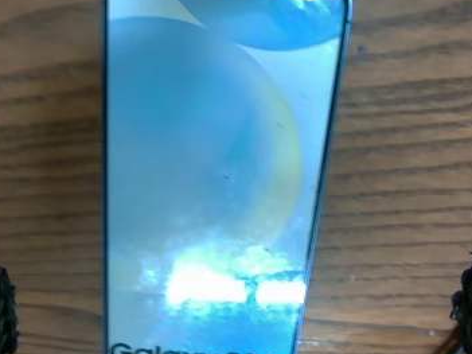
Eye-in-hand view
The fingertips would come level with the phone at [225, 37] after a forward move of 62 mm.
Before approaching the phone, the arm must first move 1 mm to the right and 41 mm up.
